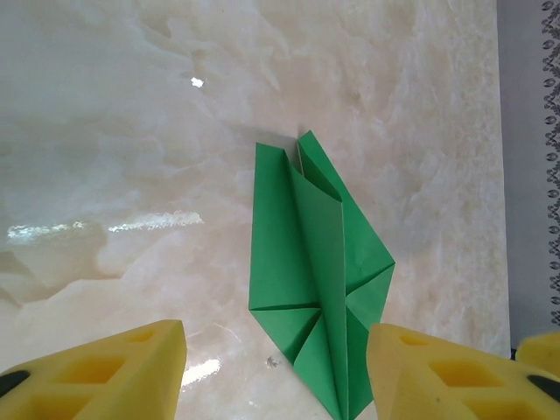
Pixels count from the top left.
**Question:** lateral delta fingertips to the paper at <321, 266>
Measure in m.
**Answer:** It's 0.027 meters right.

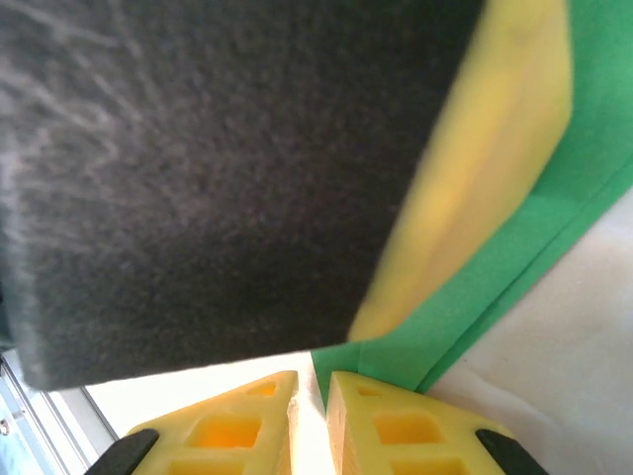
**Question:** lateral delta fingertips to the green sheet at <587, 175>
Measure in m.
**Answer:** It's 0.040 meters right.

